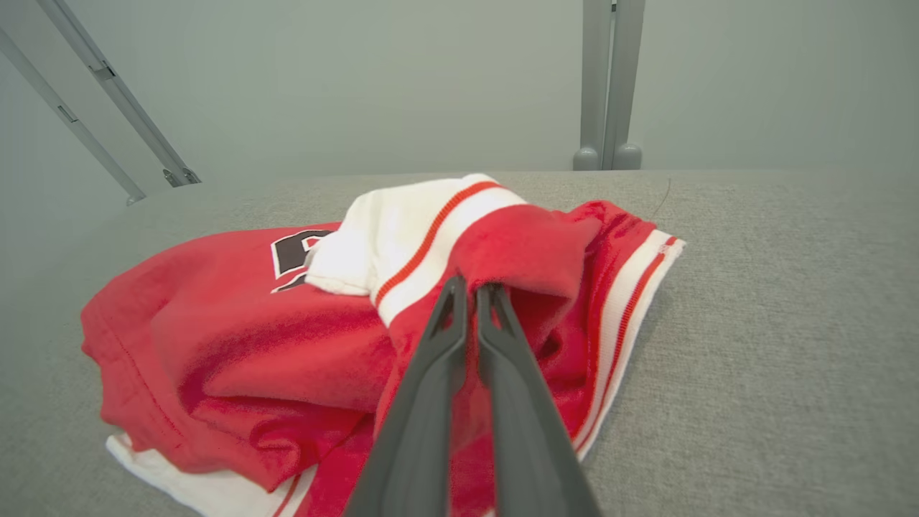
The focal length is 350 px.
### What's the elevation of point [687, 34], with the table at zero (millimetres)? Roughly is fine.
36 millimeters.

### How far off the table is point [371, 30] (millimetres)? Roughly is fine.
98 millimeters.

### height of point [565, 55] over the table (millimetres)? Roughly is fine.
27 millimeters.

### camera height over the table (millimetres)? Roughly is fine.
157 millimeters.

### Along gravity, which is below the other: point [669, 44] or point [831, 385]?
Point [831, 385].

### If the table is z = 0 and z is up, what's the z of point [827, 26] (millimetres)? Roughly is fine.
34 millimeters.

